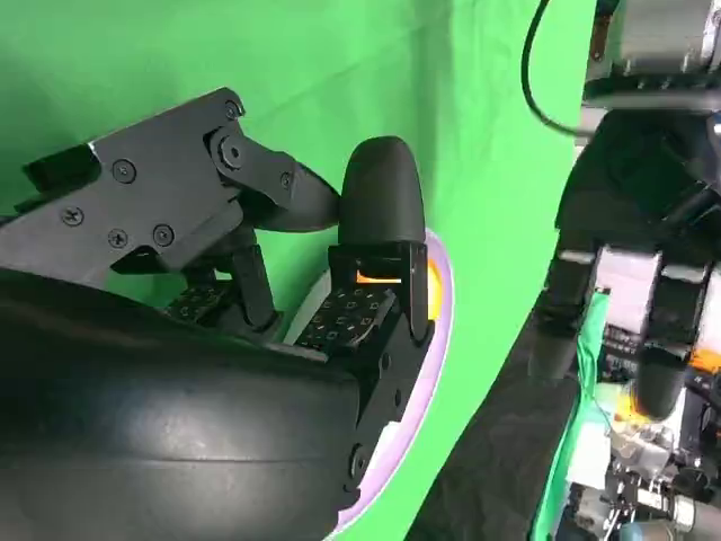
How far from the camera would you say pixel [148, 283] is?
Approx. 15.9 centimeters.
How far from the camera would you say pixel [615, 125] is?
Approx. 21.8 centimeters.
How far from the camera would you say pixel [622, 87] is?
Approx. 20.6 centimeters.
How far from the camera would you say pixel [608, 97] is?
Approx. 21.0 centimeters.
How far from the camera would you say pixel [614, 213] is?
Approx. 21.9 centimeters.
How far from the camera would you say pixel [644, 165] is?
Approx. 20.6 centimeters.
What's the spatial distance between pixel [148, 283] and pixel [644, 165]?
Approx. 22.3 centimeters.
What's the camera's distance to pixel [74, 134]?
Approx. 13.1 centimeters.
